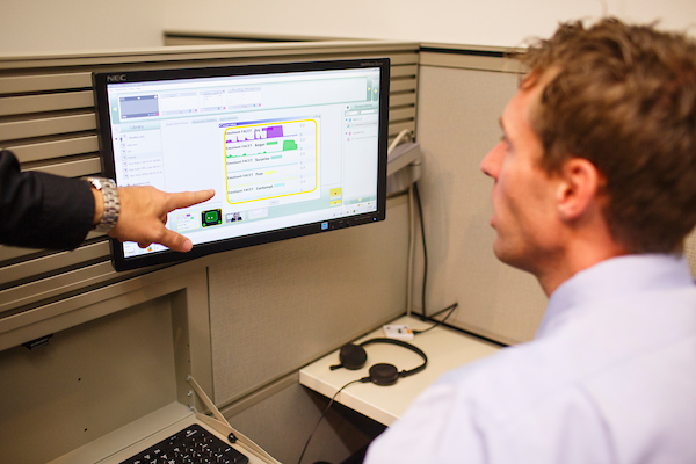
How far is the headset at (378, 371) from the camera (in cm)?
123.9
